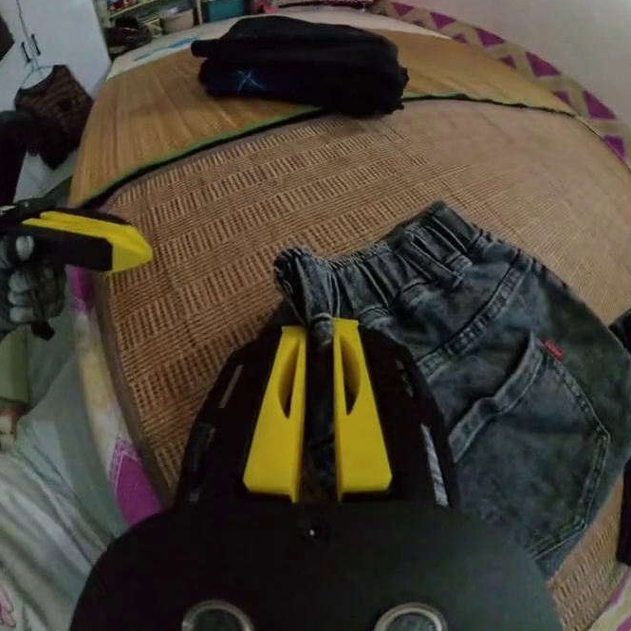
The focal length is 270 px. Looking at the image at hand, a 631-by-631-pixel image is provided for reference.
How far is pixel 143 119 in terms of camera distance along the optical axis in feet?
1.162

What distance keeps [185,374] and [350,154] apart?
31.5cm

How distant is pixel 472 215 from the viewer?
0.281 metres

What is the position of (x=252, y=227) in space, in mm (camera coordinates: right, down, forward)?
(-62, -87, 251)

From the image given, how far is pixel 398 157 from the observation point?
315 millimetres

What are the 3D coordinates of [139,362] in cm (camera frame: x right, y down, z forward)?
(-14.7, 3.8, 19.2)

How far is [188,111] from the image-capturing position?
35.5cm

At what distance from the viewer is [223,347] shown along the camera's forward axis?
0.660 feet

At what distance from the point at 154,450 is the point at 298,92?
503 millimetres

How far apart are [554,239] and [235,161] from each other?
1.465ft

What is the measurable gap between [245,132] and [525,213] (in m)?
0.412

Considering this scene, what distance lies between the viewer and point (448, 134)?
14.13 inches

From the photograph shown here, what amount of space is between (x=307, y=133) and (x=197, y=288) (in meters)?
0.268

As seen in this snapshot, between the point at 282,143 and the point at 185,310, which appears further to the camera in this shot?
the point at 282,143

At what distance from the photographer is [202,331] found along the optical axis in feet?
0.678

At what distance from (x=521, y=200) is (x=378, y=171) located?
0.751 ft

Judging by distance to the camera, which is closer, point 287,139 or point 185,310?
point 185,310

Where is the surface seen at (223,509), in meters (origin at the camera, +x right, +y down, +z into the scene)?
(-0.020, 0.041, 0.046)

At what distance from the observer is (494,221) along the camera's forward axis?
281 millimetres

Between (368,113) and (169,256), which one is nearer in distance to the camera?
(169,256)

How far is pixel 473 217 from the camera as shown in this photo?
0.278 meters
